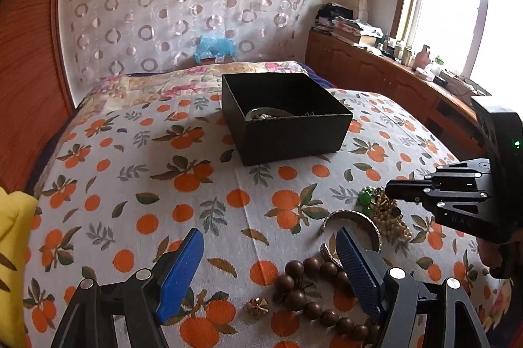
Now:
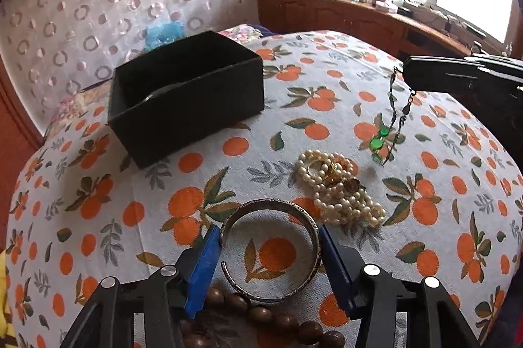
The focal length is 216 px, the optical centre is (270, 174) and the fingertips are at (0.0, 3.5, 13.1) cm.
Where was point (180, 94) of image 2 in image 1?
[293, 123]
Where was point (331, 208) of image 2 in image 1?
[383, 223]
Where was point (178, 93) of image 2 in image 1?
[292, 122]
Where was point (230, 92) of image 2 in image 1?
[327, 132]
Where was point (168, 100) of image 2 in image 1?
[284, 124]
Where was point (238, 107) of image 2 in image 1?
[326, 144]
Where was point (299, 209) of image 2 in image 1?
[369, 221]
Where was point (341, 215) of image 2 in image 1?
[387, 229]
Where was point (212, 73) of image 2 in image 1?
[321, 116]
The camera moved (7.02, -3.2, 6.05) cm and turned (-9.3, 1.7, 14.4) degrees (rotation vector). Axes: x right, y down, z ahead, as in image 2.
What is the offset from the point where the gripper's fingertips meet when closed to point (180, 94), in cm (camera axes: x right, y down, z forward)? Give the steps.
In image 1: (293, 123)
Lens distortion: too large to triangulate
Estimated depth ≈ 13.6 cm
Right of the camera ≈ -6.4 cm
Down from the camera ≈ -5.7 cm
Offset = (right, down, depth) - fingertips = (-6.4, -5.7, 13.6) - (0.0, 3.5, 13.1) = (-6.4, -9.2, 0.5) cm
If I closed now, would that point be between the fingertips? no
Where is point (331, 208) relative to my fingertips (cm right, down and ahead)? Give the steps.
In image 1: (383, 223)
Lens distortion: significant, but it mostly cancels in the depth
Corrected for the turn = (383, 223) rotated by (9.3, -1.7, -14.4) degrees = (378, 159)
Shift in y = 159 - 208 = -49 px
Pixels from centre = 159 - 174 = -15 px
Depth = (focal length * move down - pixels from centre * move ahead) / shift = (216 * (-3.2) - (-15) * 6.05) / (-49) = (-691.2 - (-90.75)) / (-49) = -600.45 / (-49) = 12.3 cm
Right of the camera ≈ 3.6 cm
Down from the camera ≈ 2.0 cm
Offset = (right, down, depth) - fingertips = (3.6, 2.0, 12.3) - (0.0, 3.5, 13.1) = (3.6, -1.5, -0.8) cm
If I closed now, would that point be between the fingertips? maybe
